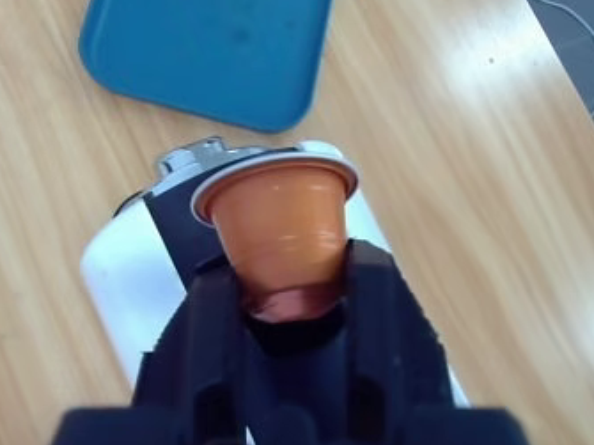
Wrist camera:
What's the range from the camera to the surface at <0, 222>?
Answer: 34.7 cm.
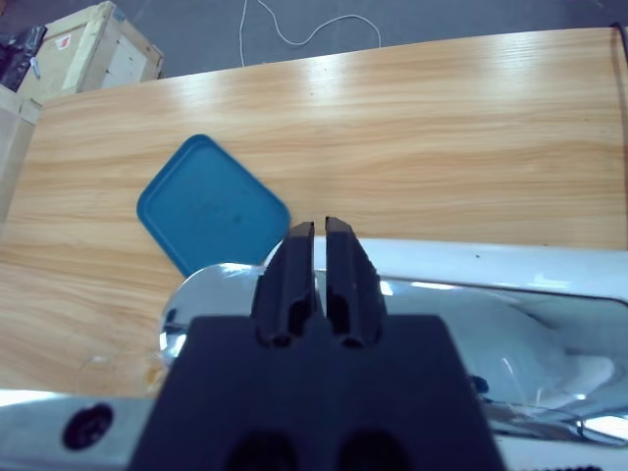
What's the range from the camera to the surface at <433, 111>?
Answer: 33.7 cm.
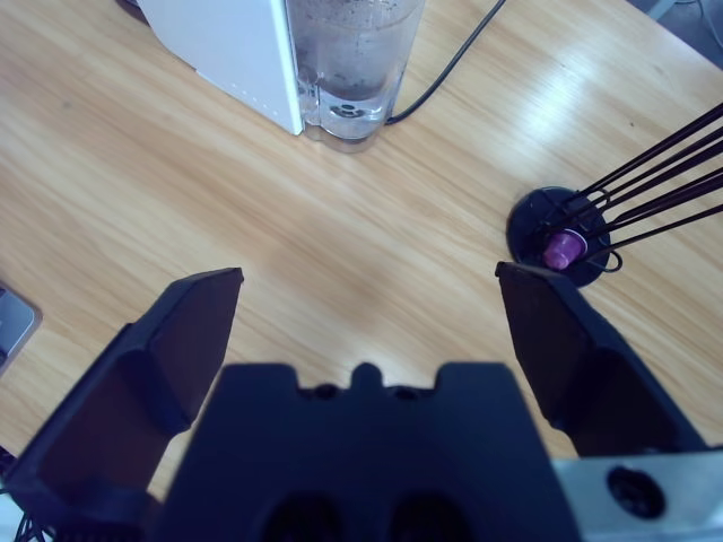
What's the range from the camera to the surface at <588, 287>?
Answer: 34.8 cm.
